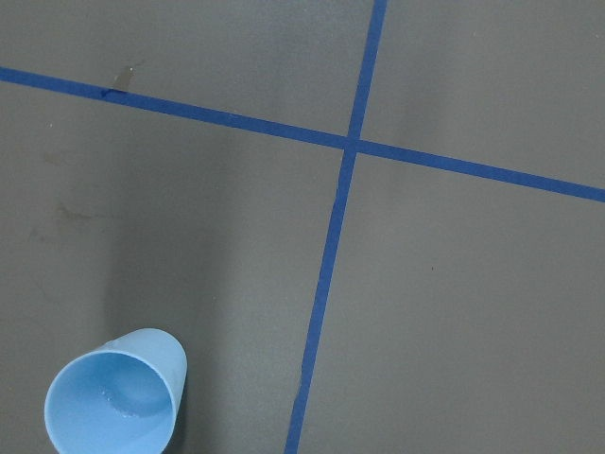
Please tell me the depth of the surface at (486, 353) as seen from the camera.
14.2 in

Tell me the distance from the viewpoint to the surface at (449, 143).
13.8 in

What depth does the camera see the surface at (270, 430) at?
13.9 in

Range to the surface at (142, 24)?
13.0 in

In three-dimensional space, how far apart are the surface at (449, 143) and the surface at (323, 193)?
4.3 in

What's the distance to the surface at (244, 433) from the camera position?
13.8 in

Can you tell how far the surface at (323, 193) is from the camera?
13.6 in

